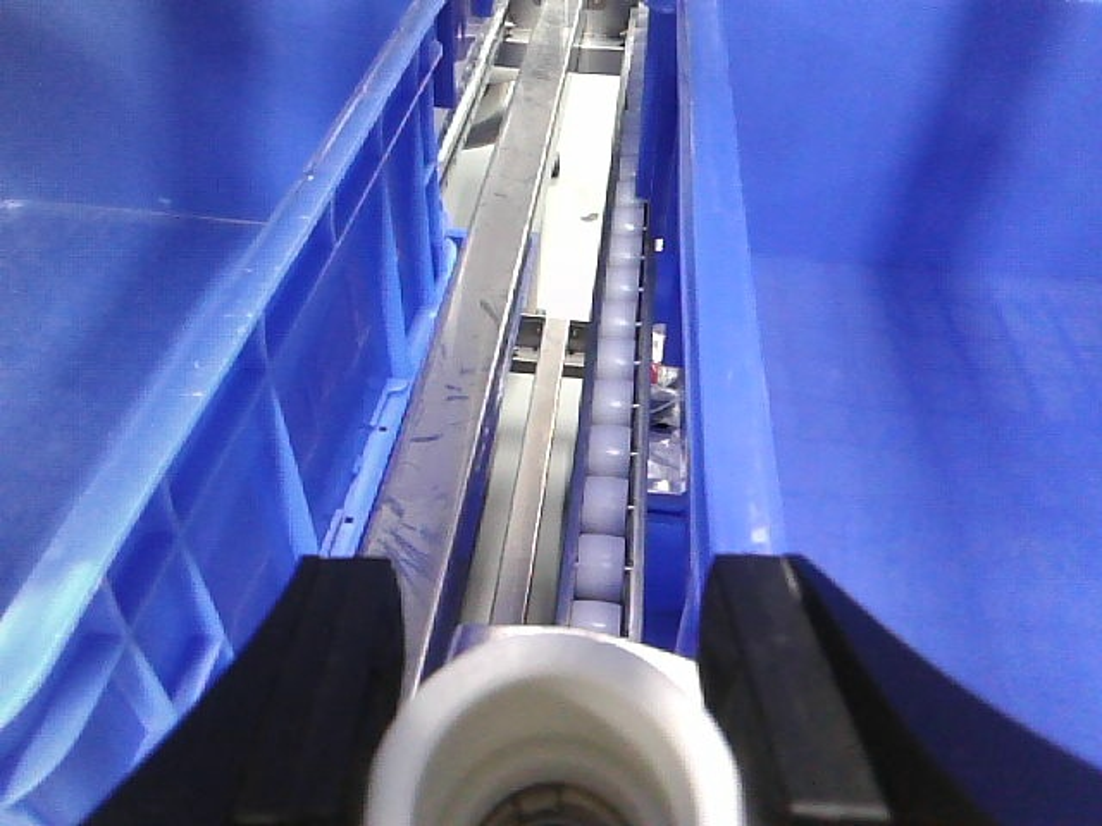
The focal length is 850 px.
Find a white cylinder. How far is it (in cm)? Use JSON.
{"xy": [553, 725], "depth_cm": 9.4}
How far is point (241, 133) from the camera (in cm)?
52.1
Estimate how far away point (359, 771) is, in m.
0.075
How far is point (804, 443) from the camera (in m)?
0.428
